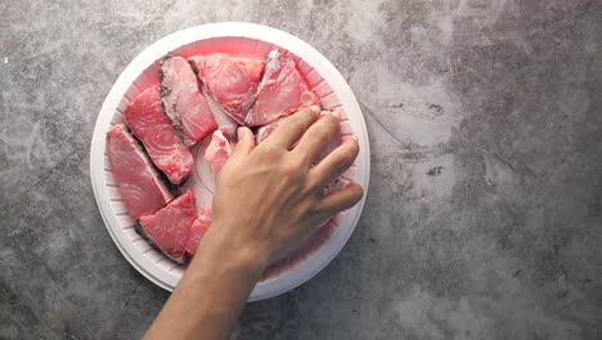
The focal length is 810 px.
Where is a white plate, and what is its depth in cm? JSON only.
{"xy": [232, 45], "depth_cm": 78.5}
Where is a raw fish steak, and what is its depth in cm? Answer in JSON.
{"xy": [158, 135], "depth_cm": 77.5}
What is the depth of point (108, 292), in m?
0.828
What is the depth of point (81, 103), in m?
0.830
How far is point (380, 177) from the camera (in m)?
0.828
